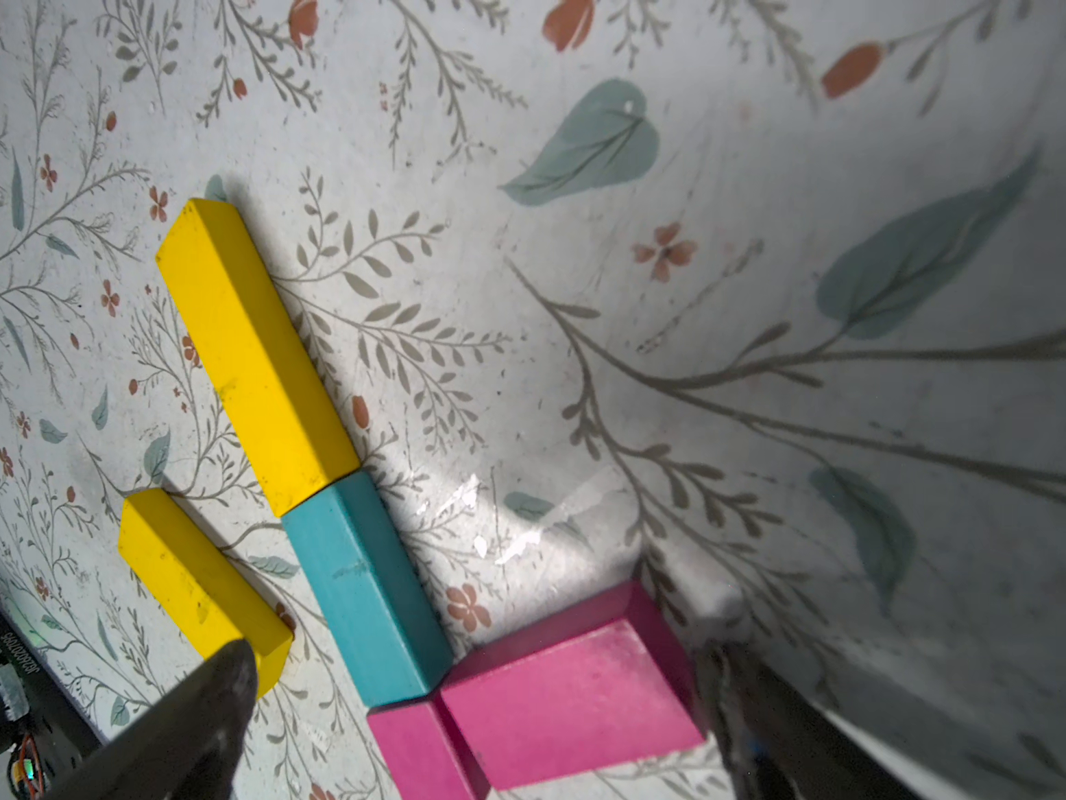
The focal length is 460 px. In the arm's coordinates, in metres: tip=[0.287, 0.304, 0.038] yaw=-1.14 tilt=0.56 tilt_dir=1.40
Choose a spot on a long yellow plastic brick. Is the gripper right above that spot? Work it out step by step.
Long yellow plastic brick: at (256, 357)
Going straight down, the gripper lands at: (545, 595)
Gap right in the picture ~ -0.084 m
Gap up in the picture ~ 0.056 m
Picture right, in the arm's axes = (cos(yaw), sin(yaw)) = (cos(-1.14), sin(-1.14)) = (0.418, -0.909)
Picture up, in the arm's axes = (-sin(yaw), cos(yaw)) = (0.909, 0.418)
Move = gap right * picture right + gap up * picture up = -0.084 * (0.418, -0.909) + 0.056 * (0.909, 0.418) = (0.016, 0.100) m
Goal = tip + move = (0.287, 0.304) + (0.016, 0.100) = (0.303, 0.404) m
Length of the move = sqrt(0.016**2 + 0.100**2) = 0.101 m
Lined up (within 0.02 m)? 0.101 >= 0.02, so no
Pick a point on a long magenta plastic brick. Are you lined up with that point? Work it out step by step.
Long magenta plastic brick: at (567, 702)
Going straight down, the gripper lands at: (545, 595)
Gap right in the picture ~ 0.011 m
Gap up in the picture ~ -0.014 m
Picture right, in the arm's axes = (cos(yaw), sin(yaw)) = (cos(-1.14), sin(-1.14)) = (0.418, -0.909)
Picture up, in the arm's axes = (-sin(yaw), cos(yaw)) = (0.909, 0.418)
Move = gap right * picture right + gap up * picture up = 0.011 * (0.418, -0.909) + (-0.014) * (0.909, 0.418) = (-0.008, -0.016) m
Goal = tip + move = (0.287, 0.304) + (-0.008, -0.016) = (0.279, 0.288) m
Length of the move = sqrt((-0.008)**2 + (-0.016)**2) = 0.018 m
Lined up (within 0.02 m)? 0.018 < 0.02, so yes
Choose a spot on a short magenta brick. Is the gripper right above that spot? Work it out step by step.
Short magenta brick: at (422, 755)
Going straight down, the gripper lands at: (545, 595)
Gap right in the picture ~ -0.030 m
Gap up in the picture ~ -0.047 m
Picture right, in the arm's axes = (cos(yaw), sin(yaw)) = (cos(-1.14), sin(-1.14)) = (0.418, -0.909)
Picture up, in the arm's axes = (-sin(yaw), cos(yaw)) = (0.909, 0.418)
Move = gap right * picture right + gap up * picture up = -0.030 * (0.418, -0.909) + (-0.047) * (0.909, 0.418) = (-0.055, 0.008) m
Goal = tip + move = (0.287, 0.304) + (-0.055, 0.008) = (0.232, 0.312) m
Length of the move = sqrt((-0.055)**2 + 0.008**2) = 0.056 m
Lined up (within 0.02 m)? 0.056 >= 0.02, so no
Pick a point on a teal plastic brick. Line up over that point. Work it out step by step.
Teal plastic brick: at (365, 584)
Going straight down, the gripper lands at: (545, 595)
Gap right in the picture ~ -0.048 m
Gap up in the picture ~ -0.002 m
Picture right, in the arm's axes = (cos(yaw), sin(yaw)) = (cos(-1.14), sin(-1.14)) = (0.418, -0.909)
Picture up, in the arm's axes = (-sin(yaw), cos(yaw)) = (0.909, 0.418)
Move = gap right * picture right + gap up * picture up = -0.048 * (0.418, -0.909) + (-0.002) * (0.909, 0.418) = (-0.022, 0.043) m
Goal = tip + move = (0.287, 0.304) + (-0.022, 0.043) = (0.265, 0.347) m
Length of the move = sqrt((-0.022)**2 + 0.043**2) = 0.048 m
Already lined up (within 0.02 m)? 0.048 >= 0.02, so no
